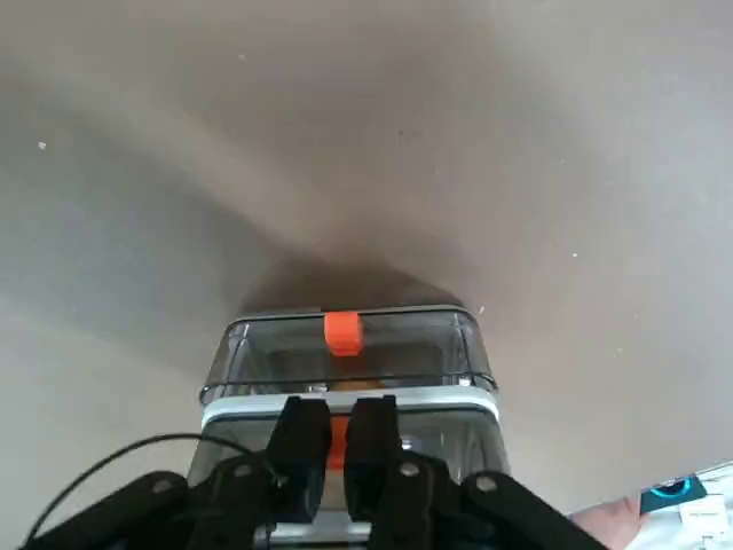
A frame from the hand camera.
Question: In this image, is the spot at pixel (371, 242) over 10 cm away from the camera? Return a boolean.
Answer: True

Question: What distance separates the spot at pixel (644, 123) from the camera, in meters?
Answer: Looks like 0.162 m.

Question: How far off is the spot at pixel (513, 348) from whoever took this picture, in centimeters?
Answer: The depth is 24.5 cm.

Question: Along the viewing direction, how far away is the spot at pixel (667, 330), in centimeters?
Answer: It's about 23.4 cm away.

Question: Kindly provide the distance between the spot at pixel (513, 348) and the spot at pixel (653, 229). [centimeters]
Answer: I'd say 9.1 cm.

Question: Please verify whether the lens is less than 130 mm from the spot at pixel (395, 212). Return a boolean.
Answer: False

